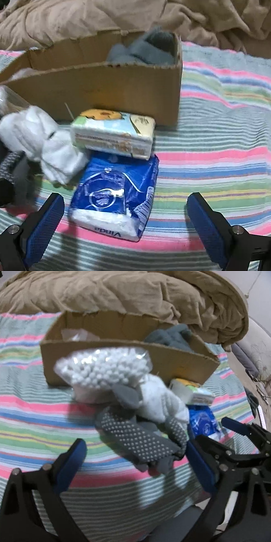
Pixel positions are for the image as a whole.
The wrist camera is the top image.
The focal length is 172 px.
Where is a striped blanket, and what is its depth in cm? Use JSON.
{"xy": [252, 145], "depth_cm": 14.3}
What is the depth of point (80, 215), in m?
0.115
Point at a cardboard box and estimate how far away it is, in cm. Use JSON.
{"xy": [116, 83], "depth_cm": 13.4}
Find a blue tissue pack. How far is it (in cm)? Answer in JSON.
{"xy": [116, 190], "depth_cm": 12.1}
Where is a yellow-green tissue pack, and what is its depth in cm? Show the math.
Location: (114, 134)
Edges: (71, 125), (153, 139)
Apparent size = sqrt((153 - 71)**2 + (139 - 125)**2) = 83 px
True size ~ 6.3 cm
Distance = focal length * true size / apparent size = 172 * 6.3 / 83 = 13.1 cm
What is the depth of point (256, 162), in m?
0.131
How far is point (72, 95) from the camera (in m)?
0.152
